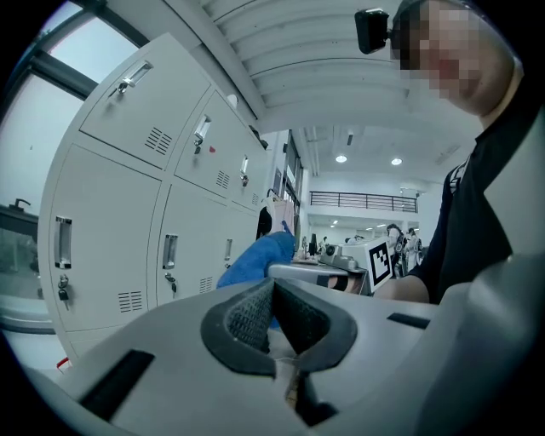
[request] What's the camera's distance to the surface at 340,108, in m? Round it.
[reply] The surface at 340,108 sits about 1.1m away.
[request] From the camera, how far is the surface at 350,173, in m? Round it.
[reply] Close to 4.8m.
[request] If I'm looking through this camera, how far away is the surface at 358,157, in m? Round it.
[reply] I'd estimate 4.3m.
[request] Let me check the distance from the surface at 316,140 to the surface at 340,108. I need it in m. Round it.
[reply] The distance is about 3.7m.
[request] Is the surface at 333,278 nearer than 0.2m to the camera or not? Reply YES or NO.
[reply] YES
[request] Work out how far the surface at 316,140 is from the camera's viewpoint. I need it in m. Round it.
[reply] Close to 4.2m.
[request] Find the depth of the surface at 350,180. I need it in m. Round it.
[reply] The surface at 350,180 sits about 4.8m away.
